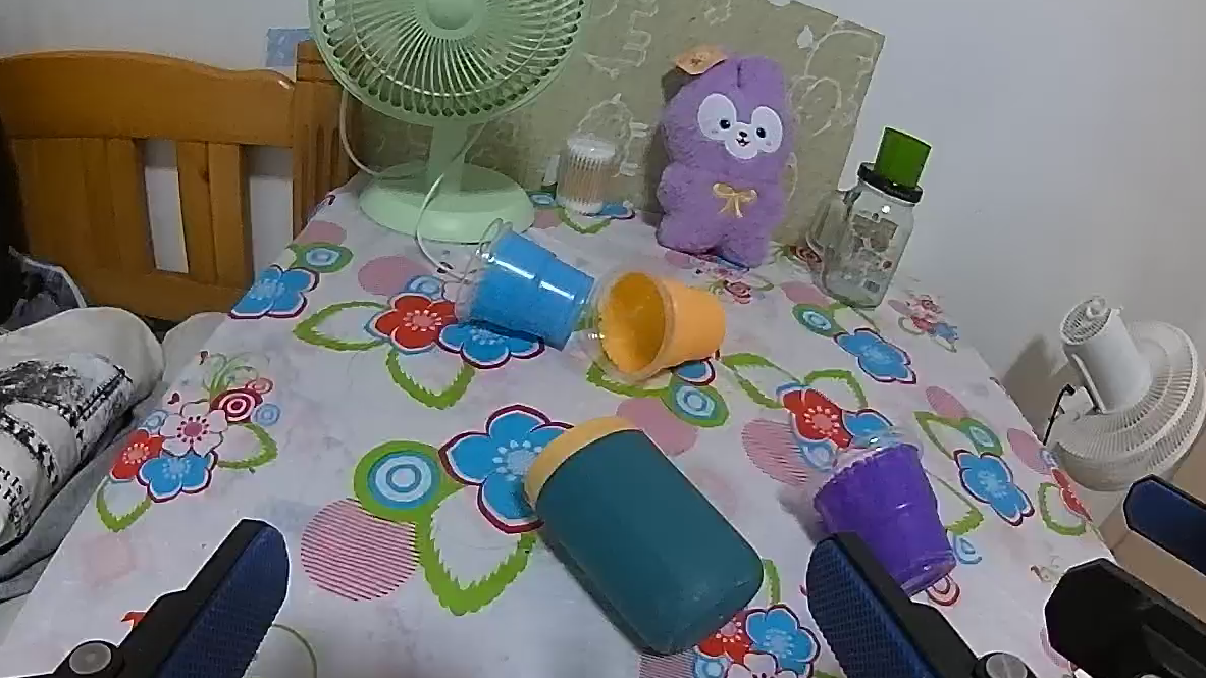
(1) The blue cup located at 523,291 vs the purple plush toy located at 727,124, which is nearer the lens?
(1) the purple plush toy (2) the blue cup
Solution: 2
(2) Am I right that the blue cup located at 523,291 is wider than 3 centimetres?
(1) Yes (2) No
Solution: 1
